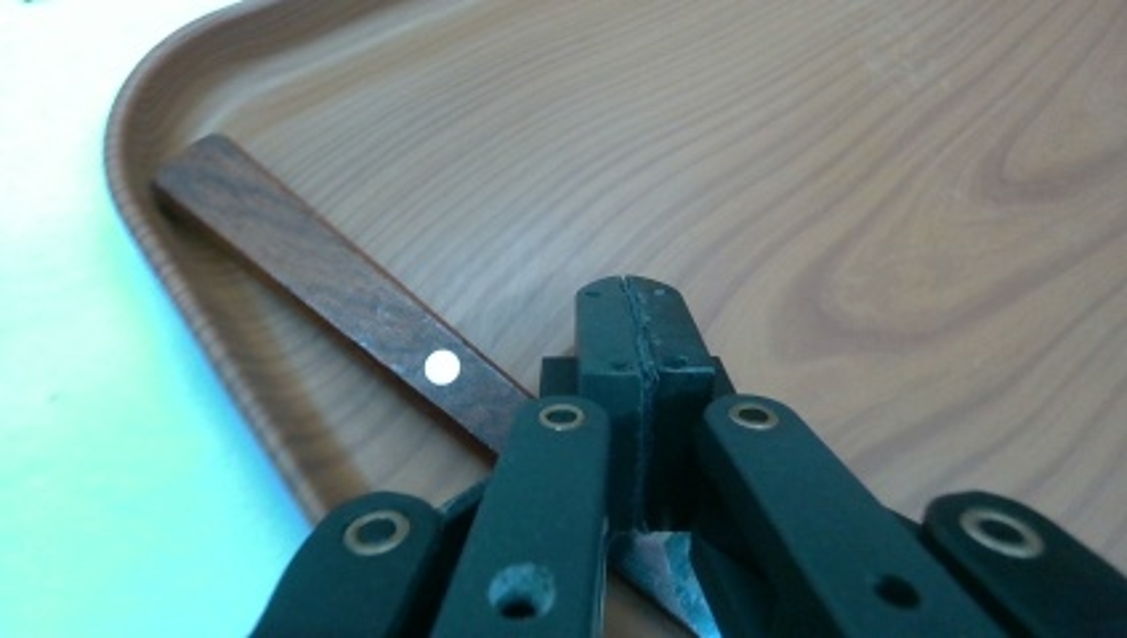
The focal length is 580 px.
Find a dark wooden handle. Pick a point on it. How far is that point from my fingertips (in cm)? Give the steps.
Where the fingertips would meet: at (614, 329), depth ~ 11.2 cm
Dark wooden handle: at (338, 315), depth ~ 9.9 cm
Ahead = object depth - fingertip depth = 9.9 - 11.2 = -1.3 cm
Right of the fingertips ~ -4.9 cm
Down from the fingertips ~ -0.3 cm
Straight-line distance = sqrt(ahead**2 + right**2 + down**2) = sqrt((-1.3)**2 + (-4.9)**2 + (-0.3)**2) = 5.1 cm
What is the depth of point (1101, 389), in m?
0.133
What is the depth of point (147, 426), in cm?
10.0
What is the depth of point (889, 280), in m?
0.133
